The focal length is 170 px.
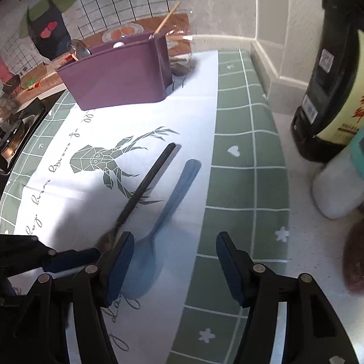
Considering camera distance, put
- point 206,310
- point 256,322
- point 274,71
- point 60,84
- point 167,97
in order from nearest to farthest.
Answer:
point 256,322, point 206,310, point 274,71, point 167,97, point 60,84

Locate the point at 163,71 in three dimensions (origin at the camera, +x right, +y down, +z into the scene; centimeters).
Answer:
(-2.7, -17.6, 23.2)

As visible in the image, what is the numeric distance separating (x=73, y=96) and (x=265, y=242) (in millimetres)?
368

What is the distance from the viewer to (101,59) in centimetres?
18.0

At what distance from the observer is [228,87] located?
0.782 feet

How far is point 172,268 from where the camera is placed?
14.1cm

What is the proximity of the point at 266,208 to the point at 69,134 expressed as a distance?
323mm

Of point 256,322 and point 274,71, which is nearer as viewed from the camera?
point 256,322

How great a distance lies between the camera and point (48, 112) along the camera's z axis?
0.978 ft

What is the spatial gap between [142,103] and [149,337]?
31.3 cm

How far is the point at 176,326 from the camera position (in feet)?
0.37

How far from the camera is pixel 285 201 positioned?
0.14 metres

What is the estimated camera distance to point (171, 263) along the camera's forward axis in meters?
0.14

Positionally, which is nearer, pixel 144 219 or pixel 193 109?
pixel 144 219

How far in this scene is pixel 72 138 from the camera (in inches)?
9.87

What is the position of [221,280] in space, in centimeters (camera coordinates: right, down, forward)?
(3.4, 8.3, 12.6)

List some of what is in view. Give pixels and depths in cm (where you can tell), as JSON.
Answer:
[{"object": "blue spoon", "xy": [159, 224], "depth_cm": 16.3}, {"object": "black-handled spoon", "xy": [148, 182], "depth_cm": 18.7}, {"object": "purple utensil holder", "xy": [120, 75], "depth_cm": 20.8}, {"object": "dark sauce bottle", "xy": [344, 84]}, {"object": "green checked cloth", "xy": [246, 140], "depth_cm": 18.8}]

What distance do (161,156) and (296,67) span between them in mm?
223
